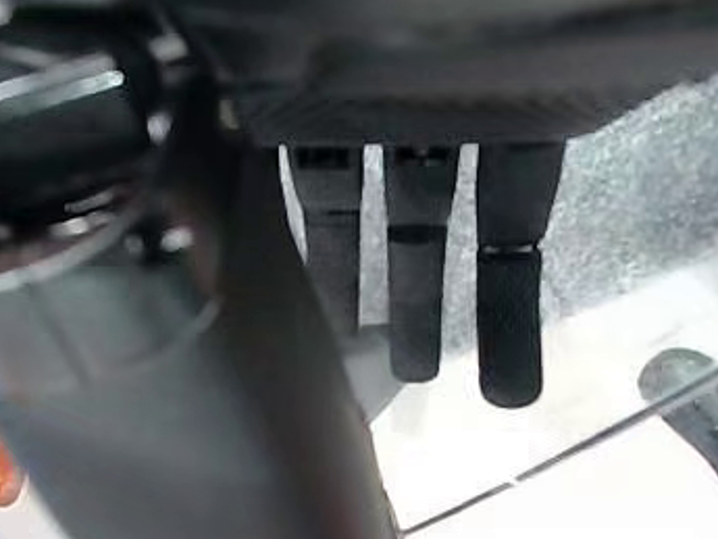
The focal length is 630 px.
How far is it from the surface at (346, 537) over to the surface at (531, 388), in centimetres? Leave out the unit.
9.7
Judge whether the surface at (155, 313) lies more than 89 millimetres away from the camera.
No.
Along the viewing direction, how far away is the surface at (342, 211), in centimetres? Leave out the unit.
14.4
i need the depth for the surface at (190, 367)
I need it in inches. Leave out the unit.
1.8
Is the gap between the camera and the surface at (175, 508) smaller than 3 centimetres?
No.
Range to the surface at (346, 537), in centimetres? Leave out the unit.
6.1
